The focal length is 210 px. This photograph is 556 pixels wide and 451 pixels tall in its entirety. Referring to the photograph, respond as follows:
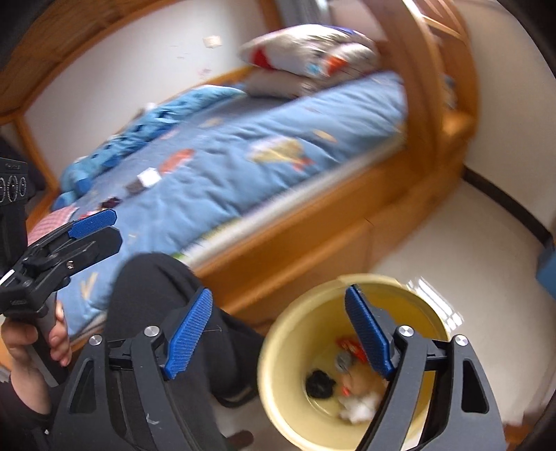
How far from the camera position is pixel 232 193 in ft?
1.151

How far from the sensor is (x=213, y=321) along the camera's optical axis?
0.268 m

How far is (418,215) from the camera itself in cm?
56.6

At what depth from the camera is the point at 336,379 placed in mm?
415

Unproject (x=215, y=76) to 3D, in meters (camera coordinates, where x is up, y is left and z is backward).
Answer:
(1.127, 0.442, -1.182)

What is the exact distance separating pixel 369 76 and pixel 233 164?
73.0 cm

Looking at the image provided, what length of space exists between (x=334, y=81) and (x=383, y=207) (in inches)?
20.91

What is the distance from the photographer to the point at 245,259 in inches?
13.73

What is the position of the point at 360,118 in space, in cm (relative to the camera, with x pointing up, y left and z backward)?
(25.3, -18.5, -39.6)

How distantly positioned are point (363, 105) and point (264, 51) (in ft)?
1.756

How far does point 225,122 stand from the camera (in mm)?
741

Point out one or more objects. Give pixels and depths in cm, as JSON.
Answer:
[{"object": "round yellow plastic bin", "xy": [285, 343], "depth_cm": 31.2}]

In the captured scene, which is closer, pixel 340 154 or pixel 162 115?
pixel 340 154

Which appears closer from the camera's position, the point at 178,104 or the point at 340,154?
the point at 340,154

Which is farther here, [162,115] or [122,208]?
[162,115]

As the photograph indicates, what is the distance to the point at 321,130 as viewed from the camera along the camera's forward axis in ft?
1.308

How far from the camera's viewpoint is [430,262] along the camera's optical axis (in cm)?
55.5

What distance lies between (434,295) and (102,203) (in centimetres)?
102.2
